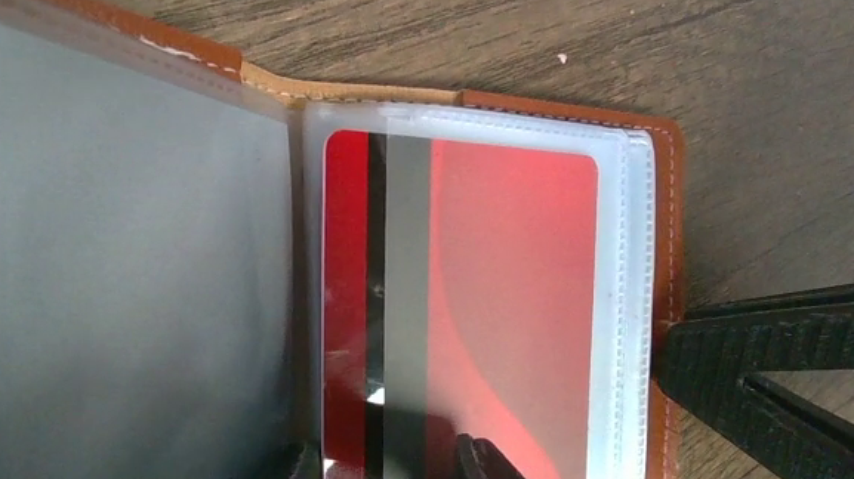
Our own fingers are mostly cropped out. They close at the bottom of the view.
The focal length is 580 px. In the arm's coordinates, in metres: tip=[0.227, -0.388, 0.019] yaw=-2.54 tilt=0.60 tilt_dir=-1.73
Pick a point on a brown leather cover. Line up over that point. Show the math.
Brown leather cover: pixel (218, 58)
Where the gripper would land: (390, 474)
Offset right in the image ~ -0.025 m
Offset up in the image ~ 0.068 m
Image right, in the arm's axes = (cos(yaw), sin(yaw)) = (cos(-2.54), sin(-2.54)) = (-0.824, -0.566)
Image up, in the arm's axes = (-sin(yaw), cos(yaw)) = (0.566, -0.824)
Move = offset right * image right + offset up * image up = -0.025 * (-0.824, -0.566) + 0.068 * (0.566, -0.824) = (0.059, -0.042) m
New position = tip + move = (0.227, -0.388) + (0.059, -0.042) = (0.286, -0.430) m
Distance to move = sqrt(0.059**2 + (-0.042)**2) = 0.072 m
Lined up to begin with (within 0.02 m)? 0.072 >= 0.02, so no
